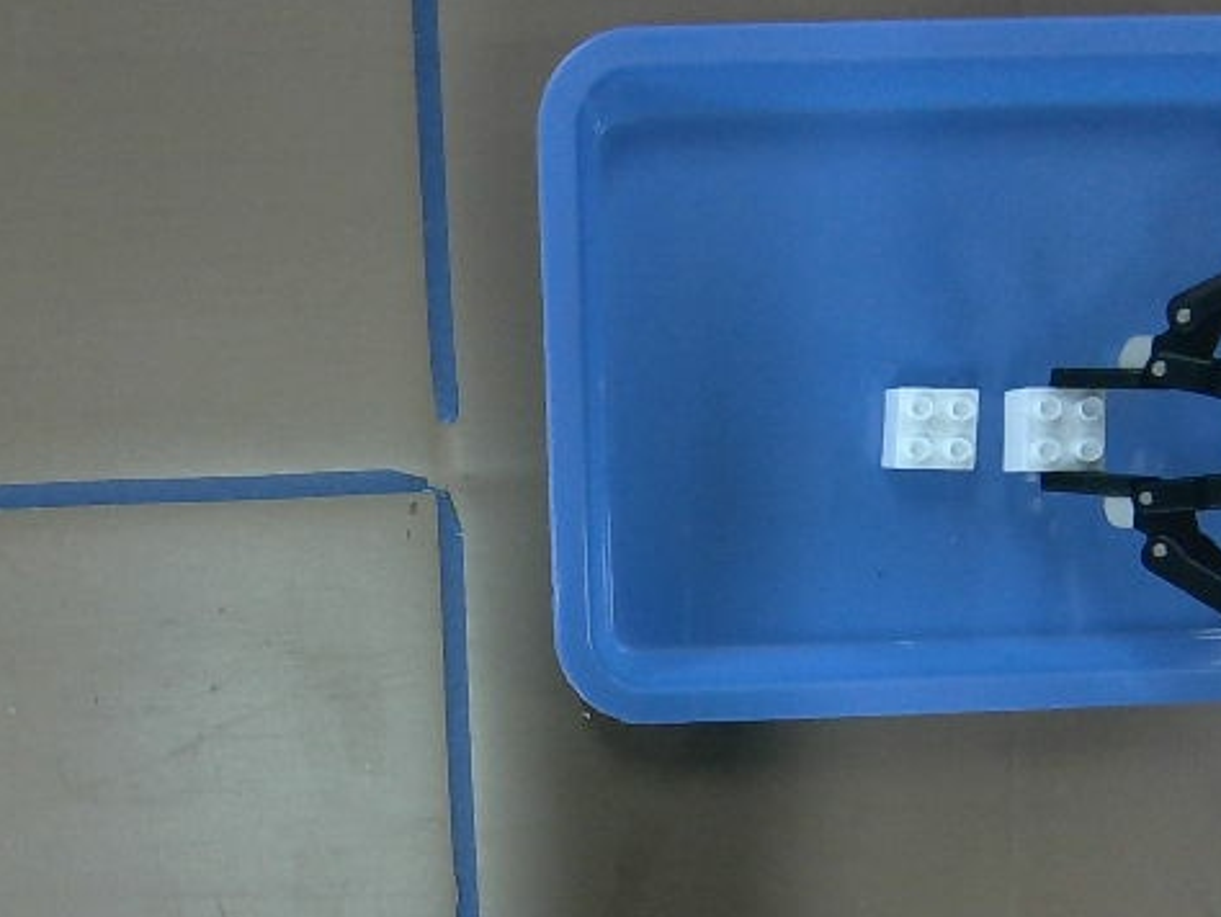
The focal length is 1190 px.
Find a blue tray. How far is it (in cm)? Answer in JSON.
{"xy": [804, 220], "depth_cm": 48.3}
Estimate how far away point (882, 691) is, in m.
0.477
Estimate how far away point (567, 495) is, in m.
0.463
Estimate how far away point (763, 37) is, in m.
0.442
